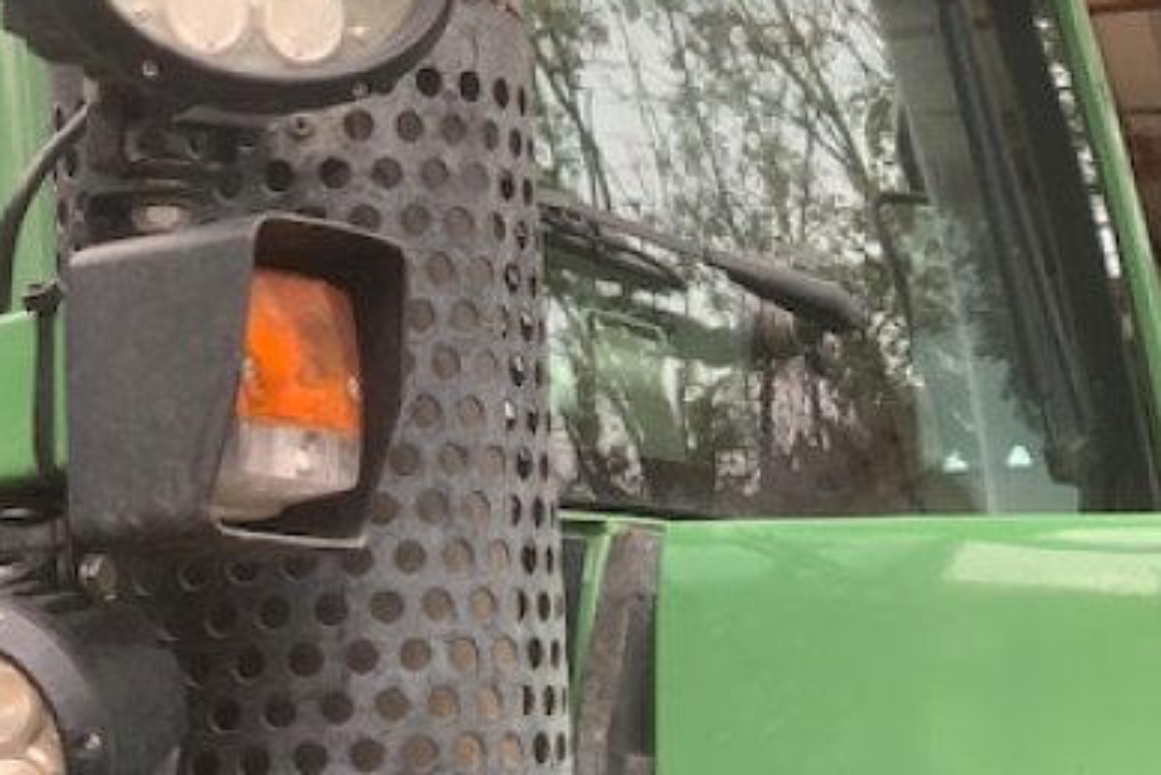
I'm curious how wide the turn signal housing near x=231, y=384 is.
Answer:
About 0.13 metres.
